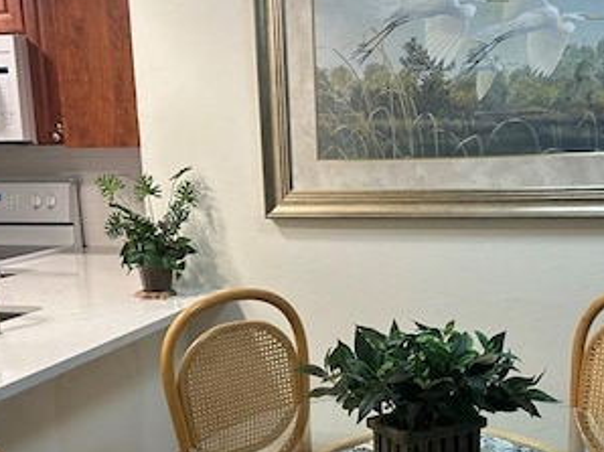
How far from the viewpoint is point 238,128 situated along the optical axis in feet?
9.29

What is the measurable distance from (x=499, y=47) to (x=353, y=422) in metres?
1.13

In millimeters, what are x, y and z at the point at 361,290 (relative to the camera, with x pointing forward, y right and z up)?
(2750, 188, -204)

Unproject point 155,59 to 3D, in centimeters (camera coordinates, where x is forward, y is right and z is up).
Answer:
(290, -46, 52)

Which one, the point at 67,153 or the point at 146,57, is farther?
the point at 67,153

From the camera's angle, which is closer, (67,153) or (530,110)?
(530,110)

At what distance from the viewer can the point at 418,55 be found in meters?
2.58

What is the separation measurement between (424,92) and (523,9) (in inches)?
13.6

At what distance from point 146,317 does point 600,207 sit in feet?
4.29

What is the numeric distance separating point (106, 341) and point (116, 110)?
108cm

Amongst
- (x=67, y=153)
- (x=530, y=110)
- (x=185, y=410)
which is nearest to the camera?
(x=185, y=410)

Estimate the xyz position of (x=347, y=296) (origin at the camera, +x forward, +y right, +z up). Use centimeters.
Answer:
(277, 14, -22)

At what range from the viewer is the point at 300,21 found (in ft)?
8.82

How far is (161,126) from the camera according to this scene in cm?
292

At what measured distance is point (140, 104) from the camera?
294 cm

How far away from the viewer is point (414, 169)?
2.62 m

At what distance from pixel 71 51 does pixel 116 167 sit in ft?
2.90

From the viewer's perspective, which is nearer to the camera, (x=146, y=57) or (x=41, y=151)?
(x=146, y=57)

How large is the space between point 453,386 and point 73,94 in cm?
207

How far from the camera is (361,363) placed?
1.53m

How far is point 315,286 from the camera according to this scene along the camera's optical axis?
9.19 feet

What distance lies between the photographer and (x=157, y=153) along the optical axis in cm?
293

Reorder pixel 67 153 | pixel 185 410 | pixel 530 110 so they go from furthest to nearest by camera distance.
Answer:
1. pixel 67 153
2. pixel 530 110
3. pixel 185 410
